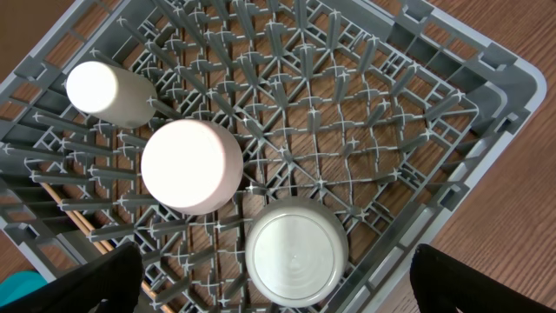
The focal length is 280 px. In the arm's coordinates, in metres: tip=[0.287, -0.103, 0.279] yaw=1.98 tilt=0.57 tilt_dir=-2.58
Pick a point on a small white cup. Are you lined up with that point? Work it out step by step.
Small white cup: pixel (110, 91)
Going straight down, the gripper lands at: (294, 216)
Gap right in the image ≈ -0.199 m
Gap up in the image ≈ 0.130 m
Image right, in the arm's axes = (cos(yaw), sin(yaw)) = (cos(1.98), sin(1.98)) = (-0.398, 0.917)
Image up, in the arm's axes = (-sin(yaw), cos(yaw)) = (-0.917, -0.398)
Move = gap right × image right + gap up × image up = -0.199 × (-0.398, 0.917) + 0.130 × (-0.917, -0.398) = (-0.040, -0.234) m
Goal = tip + move = (0.287, -0.103) + (-0.040, -0.234) = (0.247, -0.337) m
Length of the move = √((-0.040)² + (-0.234)²) = 0.237 m
Lined up (within 0.02 m)? 0.237 ≥ 0.02, so no
